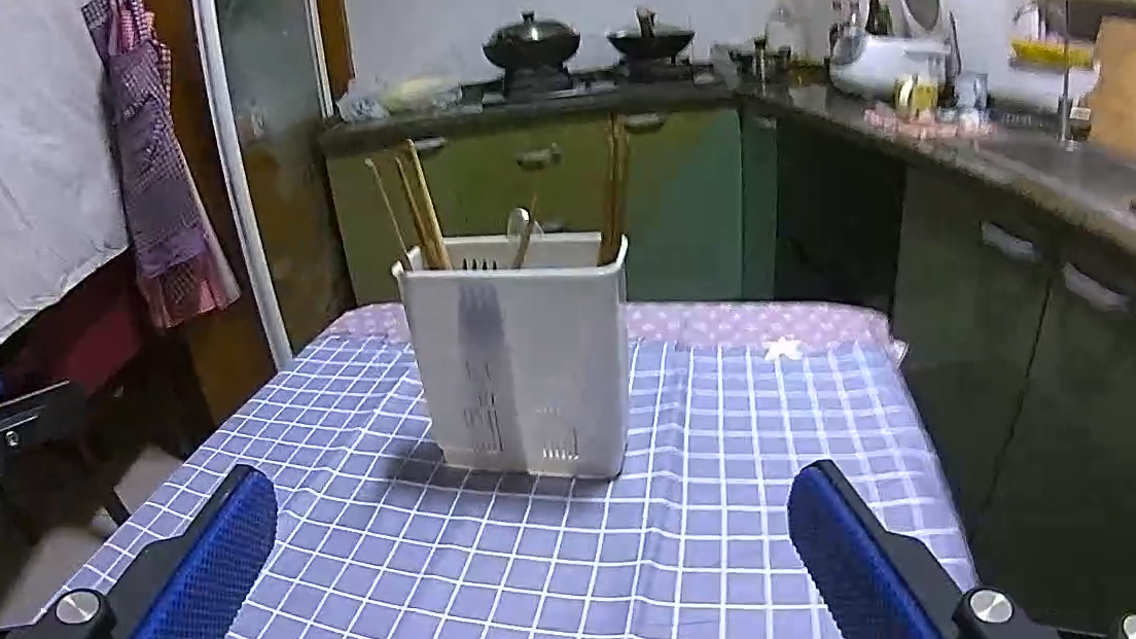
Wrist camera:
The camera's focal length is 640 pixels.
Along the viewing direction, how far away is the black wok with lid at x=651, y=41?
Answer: 1.873 m
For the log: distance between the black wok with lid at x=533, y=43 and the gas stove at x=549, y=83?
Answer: 0.145 m
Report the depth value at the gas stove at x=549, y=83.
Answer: 1.955 m
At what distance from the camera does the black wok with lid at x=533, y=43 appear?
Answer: 1.875 m
